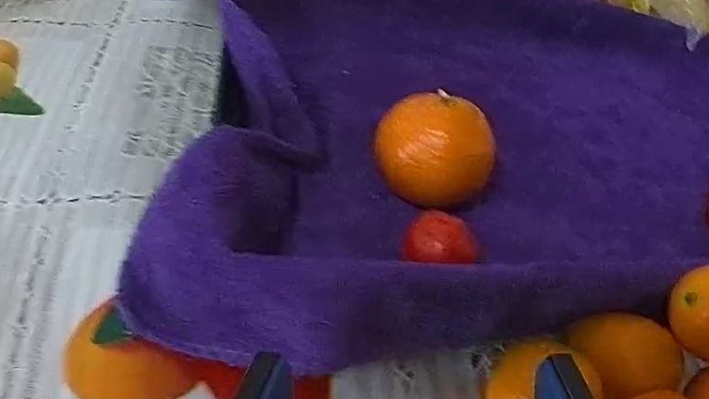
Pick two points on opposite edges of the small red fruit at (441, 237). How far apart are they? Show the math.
Real span ≈ 2.2 cm
Endpoints: (404, 235), (474, 240)
Apparent span = √((474 - 404)² + (240 - 235)²) = 70 px
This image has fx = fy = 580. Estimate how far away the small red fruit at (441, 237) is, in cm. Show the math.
Depth = focal length · real span / apparent span = 580 · 2.2 / 70 = 18.2 cm
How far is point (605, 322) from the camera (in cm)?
17.5
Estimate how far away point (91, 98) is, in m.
0.22
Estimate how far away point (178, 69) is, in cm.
24.1
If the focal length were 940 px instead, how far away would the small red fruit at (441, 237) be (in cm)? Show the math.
Depth = focal length · real span / apparent span = 940 · 2.2 / 70 = 29.5 cm
